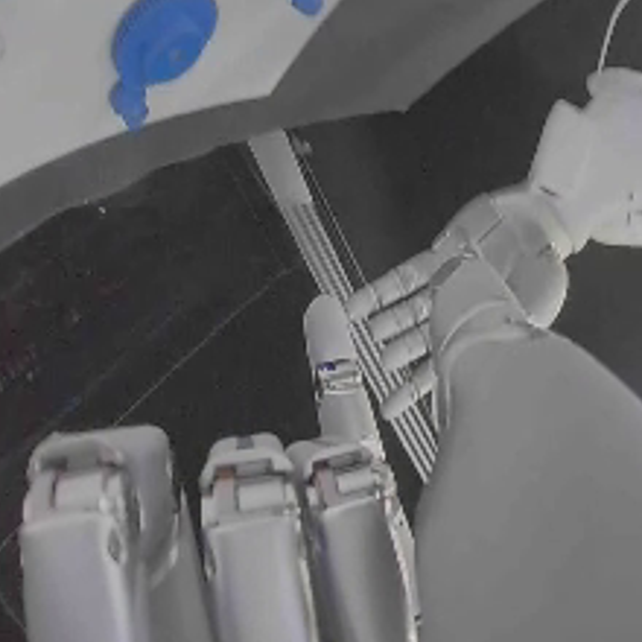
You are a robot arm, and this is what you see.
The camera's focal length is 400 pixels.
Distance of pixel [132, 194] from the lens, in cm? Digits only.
73.8
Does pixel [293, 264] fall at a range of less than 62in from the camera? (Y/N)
Y
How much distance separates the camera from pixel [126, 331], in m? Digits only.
0.709
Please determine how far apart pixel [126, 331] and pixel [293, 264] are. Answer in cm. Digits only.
37.5
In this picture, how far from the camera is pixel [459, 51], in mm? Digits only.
574
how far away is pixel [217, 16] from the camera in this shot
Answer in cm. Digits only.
21.4
